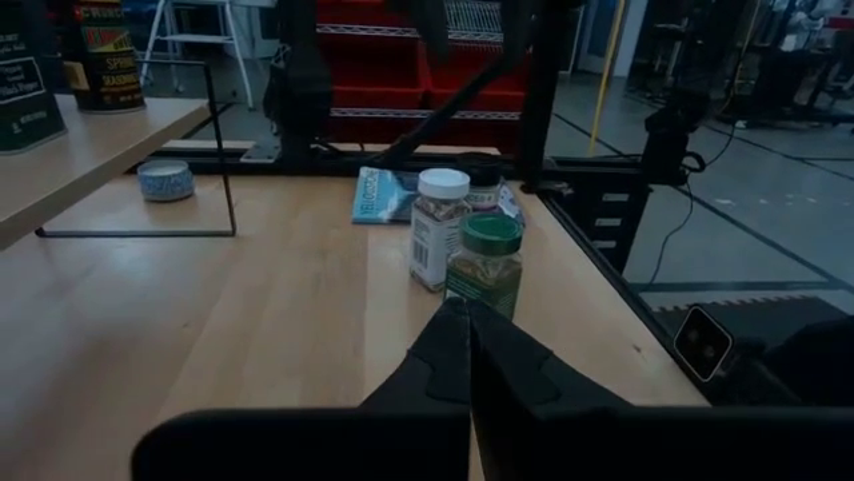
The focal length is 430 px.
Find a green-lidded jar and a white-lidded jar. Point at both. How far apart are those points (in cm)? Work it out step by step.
Green-lidded jar: pixel (485, 266), depth ≈ 29.0 cm
White-lidded jar: pixel (441, 207), depth ≈ 37.4 cm
Difference across the image ≈ 5.4 cm
Depth difference = 37.4 - 29.0 = 8.4 cm
Total distance = √(difference across the image² + depth difference²) = √(5.4² + 8.4²) = 10.0 cm
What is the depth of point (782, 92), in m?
4.443
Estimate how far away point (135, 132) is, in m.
0.307
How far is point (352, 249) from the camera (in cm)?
47.2
